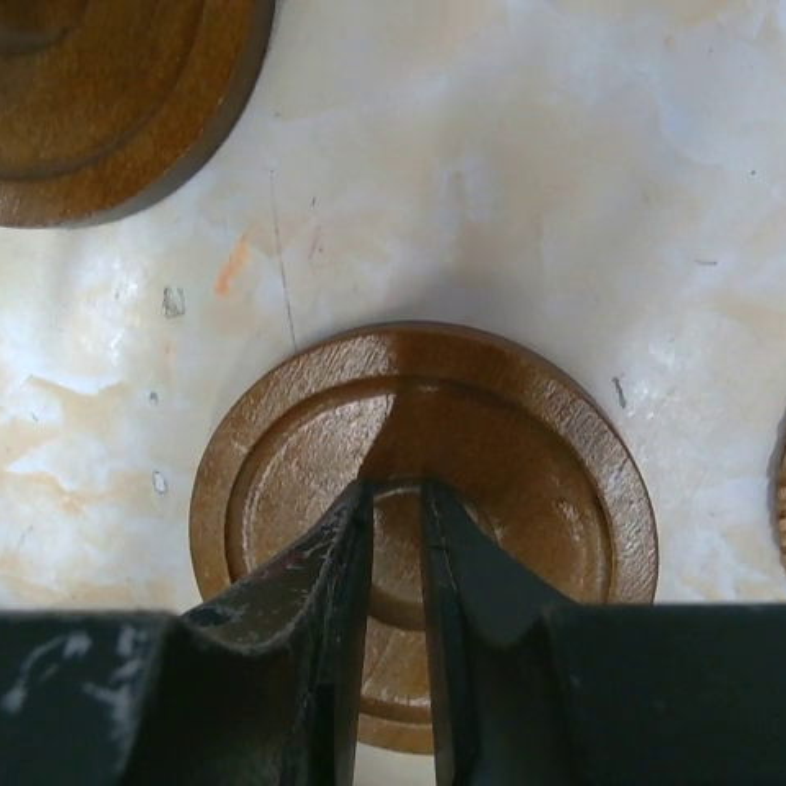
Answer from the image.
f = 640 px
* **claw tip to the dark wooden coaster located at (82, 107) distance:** 104 millimetres
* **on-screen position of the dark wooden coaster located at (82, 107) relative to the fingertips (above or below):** above
